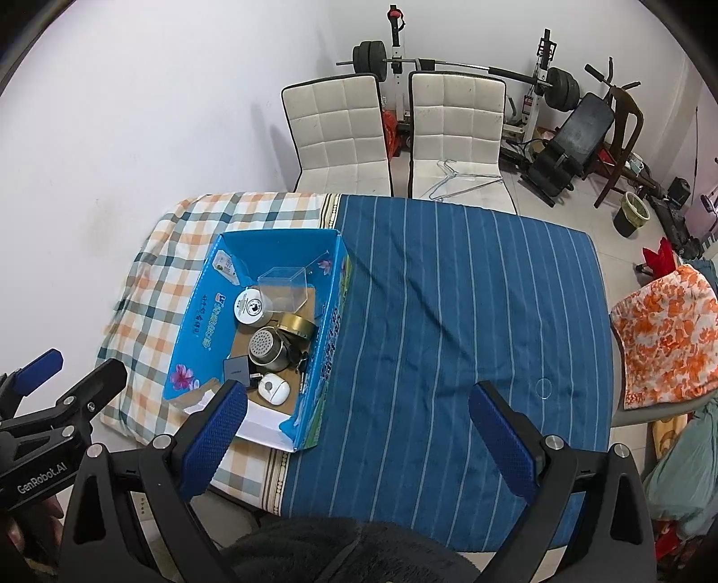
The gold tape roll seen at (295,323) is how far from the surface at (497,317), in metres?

I get 0.360 m.

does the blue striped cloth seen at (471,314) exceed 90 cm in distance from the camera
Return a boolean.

false

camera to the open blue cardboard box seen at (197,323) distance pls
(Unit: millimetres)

The depth is 443 mm.

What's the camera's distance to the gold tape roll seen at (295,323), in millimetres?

Maybe 452 mm.

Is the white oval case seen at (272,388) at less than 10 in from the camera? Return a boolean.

false

